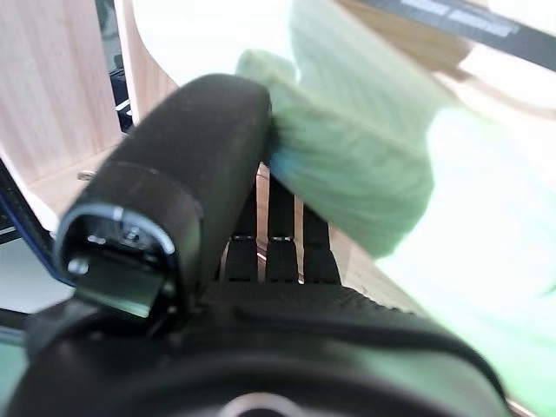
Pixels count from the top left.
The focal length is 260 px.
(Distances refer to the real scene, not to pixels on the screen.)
line length pixel <90, 366> to pixel <129, 266>: 0.018 m
viewer distance to pixel <89, 390>: 0.042 m
pixel <90, 366> depth estimate: 0.044 m
line length pixel <93, 301> to pixel <89, 390>: 0.015 m
pixel <129, 266> depth (from camera): 0.054 m
depth reading for pixel <93, 301>: 0.050 m
